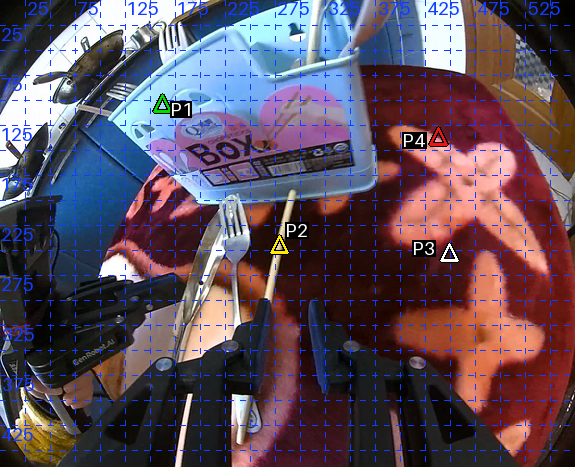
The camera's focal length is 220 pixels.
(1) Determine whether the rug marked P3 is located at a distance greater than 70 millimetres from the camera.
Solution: Yes
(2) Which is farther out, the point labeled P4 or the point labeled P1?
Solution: The point labeled P4.
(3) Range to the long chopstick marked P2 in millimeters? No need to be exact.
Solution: The depth is 153 millimetres.
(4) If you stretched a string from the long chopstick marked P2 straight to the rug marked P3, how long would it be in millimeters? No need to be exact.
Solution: Roughly 116 millimetres.
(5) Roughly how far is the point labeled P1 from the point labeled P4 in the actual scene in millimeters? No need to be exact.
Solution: Best guess: 228 millimetres.
